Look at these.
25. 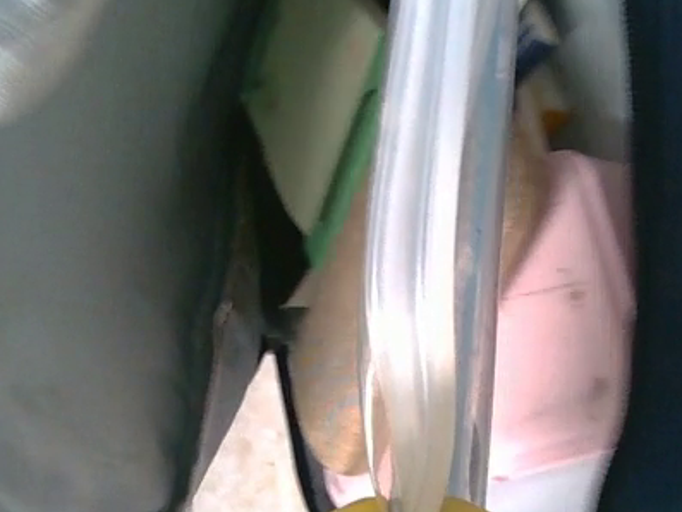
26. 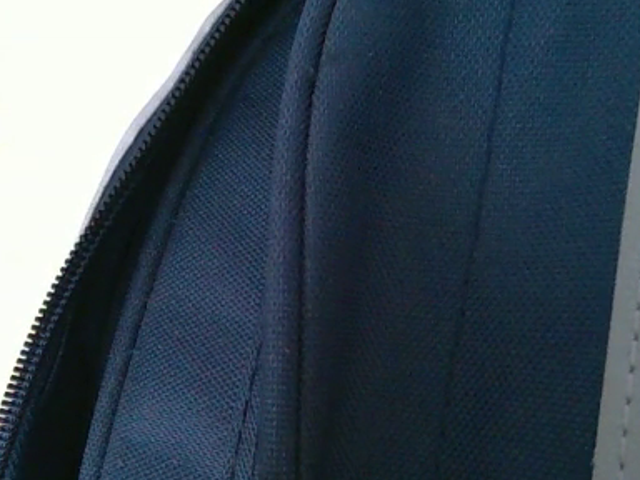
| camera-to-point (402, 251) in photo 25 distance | 7.9 centimetres. |
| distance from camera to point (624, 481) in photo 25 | 15.8 centimetres. |
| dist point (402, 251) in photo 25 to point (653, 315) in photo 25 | 10.6 centimetres. |
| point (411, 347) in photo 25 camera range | 7.9 centimetres. |
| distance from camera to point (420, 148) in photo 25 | 8.0 centimetres. |
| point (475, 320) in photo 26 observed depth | 10.3 centimetres. |
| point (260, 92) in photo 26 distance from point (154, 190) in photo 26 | 2.5 centimetres. |
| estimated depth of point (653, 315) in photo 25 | 15.9 centimetres. |
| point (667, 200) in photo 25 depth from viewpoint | 15.7 centimetres. |
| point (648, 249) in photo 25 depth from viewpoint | 15.9 centimetres. |
